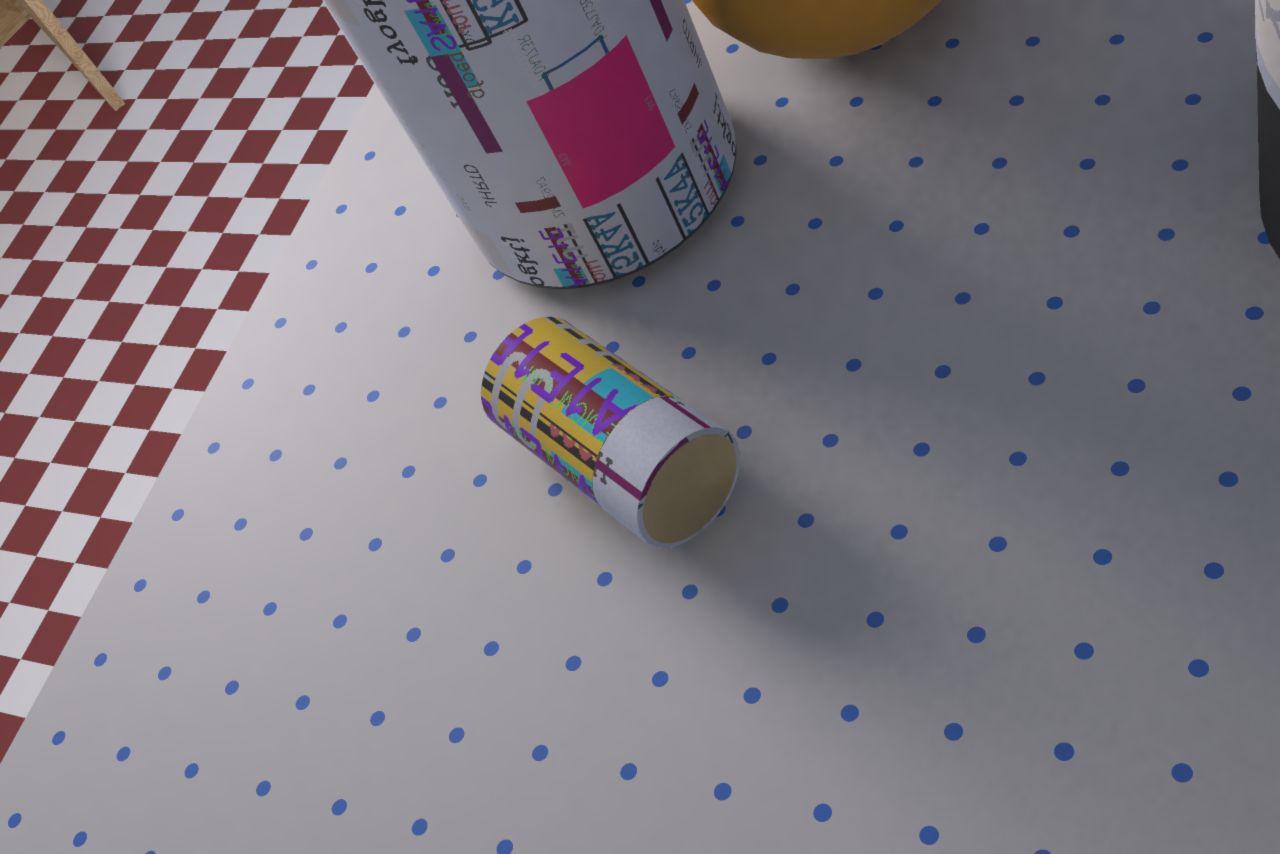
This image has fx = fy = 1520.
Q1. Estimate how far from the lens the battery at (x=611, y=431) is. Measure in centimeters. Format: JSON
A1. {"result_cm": 28.3}

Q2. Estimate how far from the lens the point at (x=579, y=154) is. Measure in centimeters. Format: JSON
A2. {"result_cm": 30.7}

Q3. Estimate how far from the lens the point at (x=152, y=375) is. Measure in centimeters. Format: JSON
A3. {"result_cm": 142.5}

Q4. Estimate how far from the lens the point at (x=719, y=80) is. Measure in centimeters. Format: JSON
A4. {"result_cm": 36.8}

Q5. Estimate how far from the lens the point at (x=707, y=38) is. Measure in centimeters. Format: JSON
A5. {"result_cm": 37.8}

